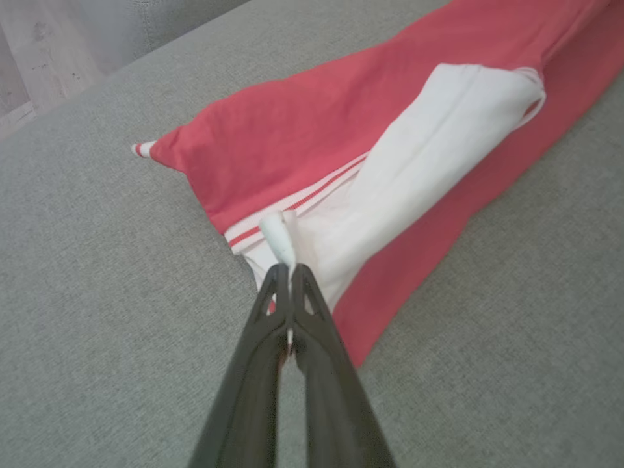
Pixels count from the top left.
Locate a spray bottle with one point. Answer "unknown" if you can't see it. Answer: unknown
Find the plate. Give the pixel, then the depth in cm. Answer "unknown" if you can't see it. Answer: unknown
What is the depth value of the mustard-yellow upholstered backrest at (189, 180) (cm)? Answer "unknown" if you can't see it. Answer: unknown
